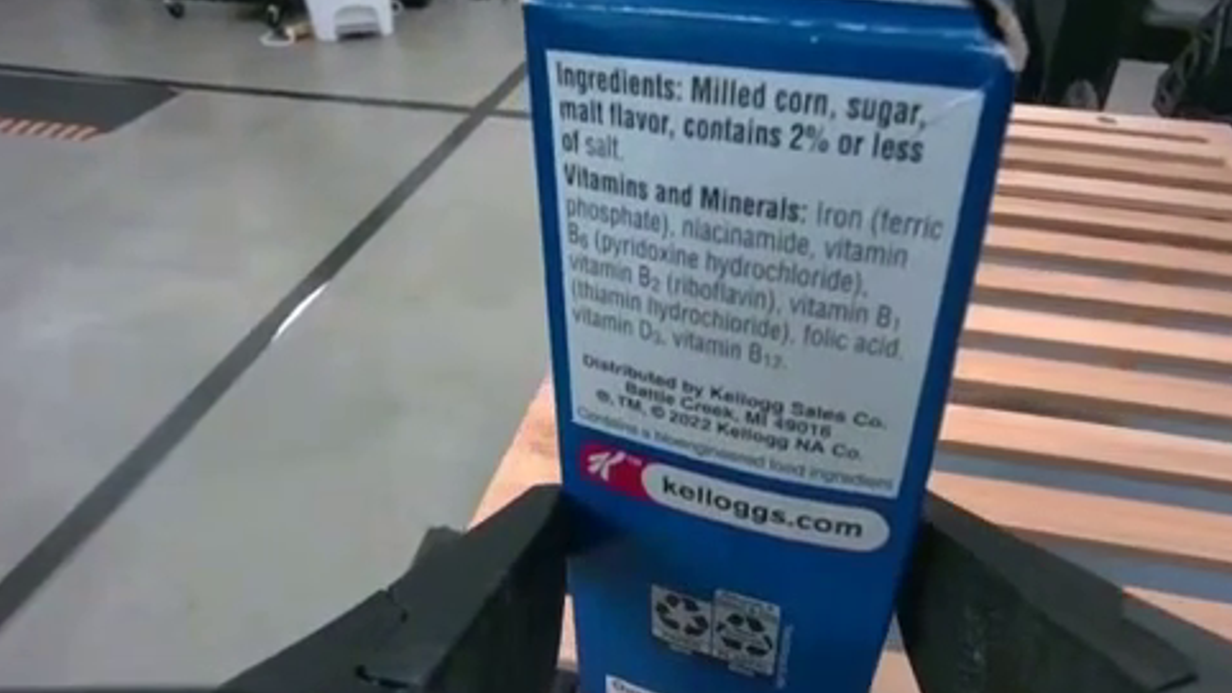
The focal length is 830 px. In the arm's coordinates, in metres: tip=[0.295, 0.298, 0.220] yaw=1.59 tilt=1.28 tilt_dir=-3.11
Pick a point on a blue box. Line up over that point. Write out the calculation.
Blue box: at (775, 49)
Going straight down, the gripper lands at: (730, 521)
Error right in the picture ≈ 0.002 m
Error up in the picture ≈ -0.007 m (as if seen from straight overhead; perspective puts the point's pixel above the landing spot)
Picture right, in the arm's axes = (cos(yaw), sin(yaw)) = (cos(1.59), sin(1.59)) = (-0.019, 1.000)
Picture up, in the arm's axes = (-sin(yaw), cos(yaw)) = (-1.000, -0.019)
Move = error right × picture right + error up × picture up = 0.002 × (-0.019, 1.000) + (-0.007) × (-1.000, -0.019) = (0.007, 0.002) m
Goal = tip + move = (0.295, 0.298) + (0.007, 0.002) = (0.302, 0.300) m
Length of the move = √(0.007² + 0.002²) = 0.007 m
Lined up to begin with (within 0.02 m)? 0.007 < 0.02, so yes
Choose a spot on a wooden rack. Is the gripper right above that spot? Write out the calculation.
Wooden rack: at (1184, 333)
Going straight down, the gripper lands at: (730, 521)
Error right in the picture ≈ 0.148 m
Error up in the picture ≈ 0.131 m
Picture right, in the arm's axes = (cos(yaw), sin(yaw)) = (cos(1.59), sin(1.59)) = (-0.019, 1.000)
Picture up, in the arm's axes = (-sin(yaw), cos(yaw)) = (-1.000, -0.019)
Move = error right × picture right + error up × picture up = 0.148 × (-0.019, 1.000) + 0.131 × (-1.000, -0.019) = (-0.134, 0.146) m
Goal = tip + move = (0.295, 0.298) + (-0.134, 0.146) = (0.161, 0.444) m
Length of the move = √((-0.134)² + 0.146²) = 0.198 m
Lined up (within 0.02 m)? 0.198 ≥ 0.02, so no
